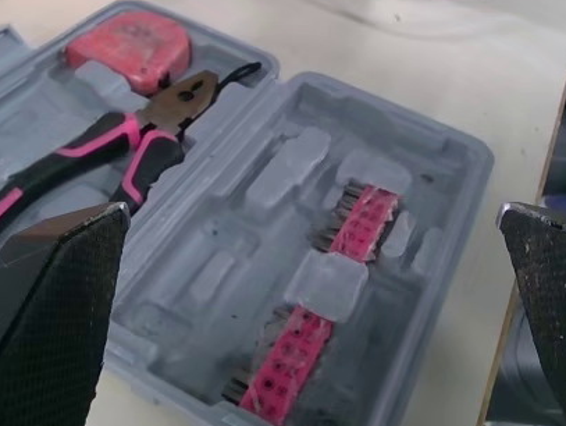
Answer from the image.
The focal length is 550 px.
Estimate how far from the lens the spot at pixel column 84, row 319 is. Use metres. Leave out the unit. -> 0.080
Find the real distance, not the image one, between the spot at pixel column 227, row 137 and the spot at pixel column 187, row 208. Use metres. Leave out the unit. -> 0.052
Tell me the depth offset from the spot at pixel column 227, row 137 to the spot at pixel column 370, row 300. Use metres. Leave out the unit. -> -0.039
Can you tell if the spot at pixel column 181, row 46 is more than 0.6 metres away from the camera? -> no
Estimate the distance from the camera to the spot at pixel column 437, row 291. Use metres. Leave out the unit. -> 0.235
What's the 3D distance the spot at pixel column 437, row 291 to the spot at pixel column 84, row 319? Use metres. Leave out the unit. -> 0.182
